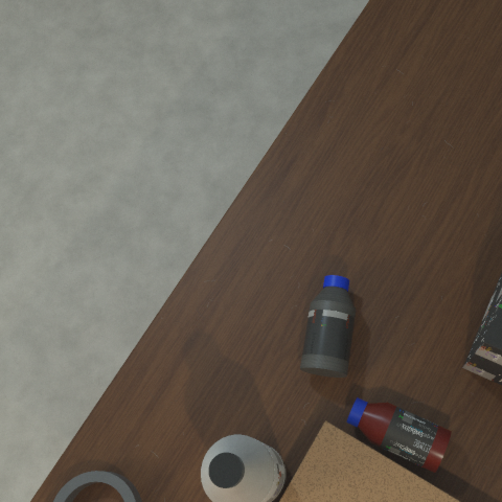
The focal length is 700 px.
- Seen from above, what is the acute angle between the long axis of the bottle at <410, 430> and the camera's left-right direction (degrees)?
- 26 degrees
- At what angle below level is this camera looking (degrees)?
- 69 degrees
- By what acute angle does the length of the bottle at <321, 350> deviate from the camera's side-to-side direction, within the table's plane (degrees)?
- 80 degrees
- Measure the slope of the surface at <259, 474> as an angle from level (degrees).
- 61 degrees
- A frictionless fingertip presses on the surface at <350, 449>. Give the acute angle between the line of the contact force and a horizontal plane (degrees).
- 90 degrees
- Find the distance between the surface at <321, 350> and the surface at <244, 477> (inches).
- 7.4 inches
